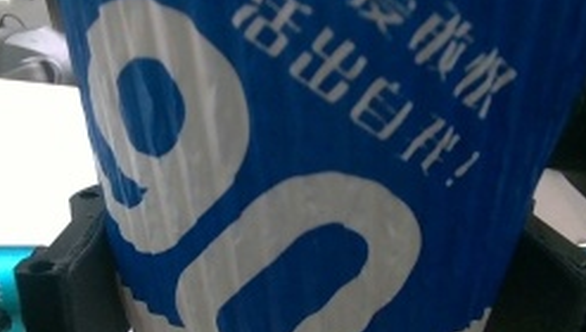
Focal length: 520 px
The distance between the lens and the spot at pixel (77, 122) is 43.1 centimetres.
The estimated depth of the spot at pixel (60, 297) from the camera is 6.6 centimetres.
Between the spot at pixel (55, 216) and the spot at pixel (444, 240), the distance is 29.6 centimetres.
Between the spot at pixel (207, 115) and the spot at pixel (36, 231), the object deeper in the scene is the spot at pixel (36, 231).
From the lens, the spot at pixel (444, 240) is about 7.1 centimetres away.
